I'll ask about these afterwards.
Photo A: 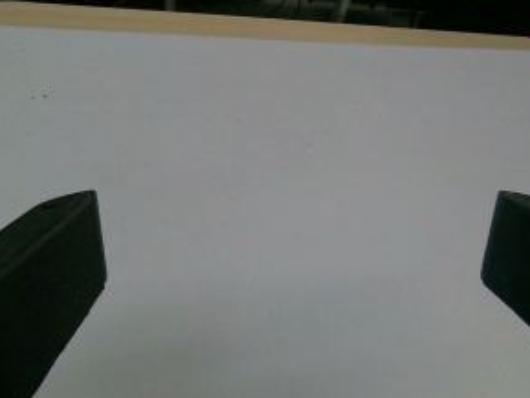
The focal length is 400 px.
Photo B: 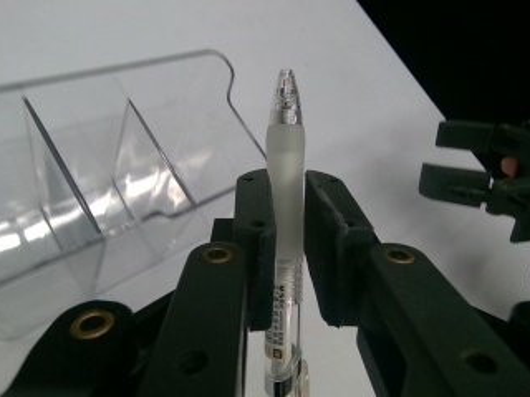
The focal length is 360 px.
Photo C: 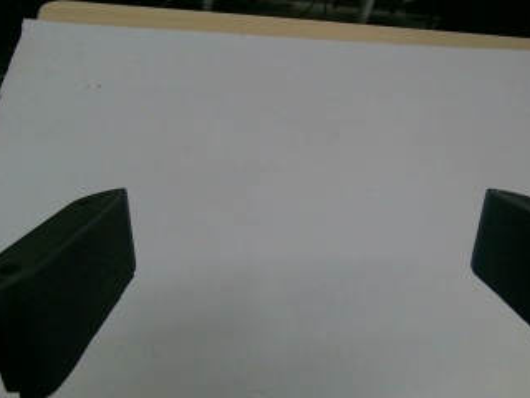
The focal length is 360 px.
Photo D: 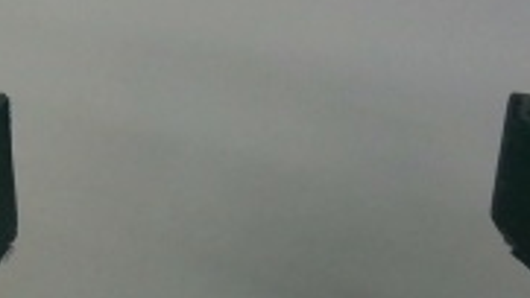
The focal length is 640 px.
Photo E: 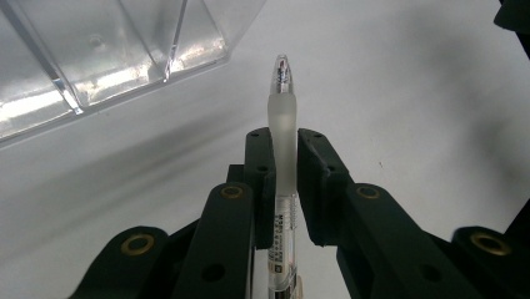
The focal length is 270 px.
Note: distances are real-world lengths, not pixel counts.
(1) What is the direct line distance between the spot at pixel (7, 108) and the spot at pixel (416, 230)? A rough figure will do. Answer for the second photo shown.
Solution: 0.33 m.
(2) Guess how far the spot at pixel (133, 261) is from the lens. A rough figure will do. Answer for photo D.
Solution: 0.15 m.
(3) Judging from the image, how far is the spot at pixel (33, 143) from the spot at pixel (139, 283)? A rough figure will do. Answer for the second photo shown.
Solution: 0.11 m.
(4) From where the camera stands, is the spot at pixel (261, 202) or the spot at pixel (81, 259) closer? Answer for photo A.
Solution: The spot at pixel (81, 259).
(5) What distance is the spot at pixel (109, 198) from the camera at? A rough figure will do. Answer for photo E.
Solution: 0.12 m.
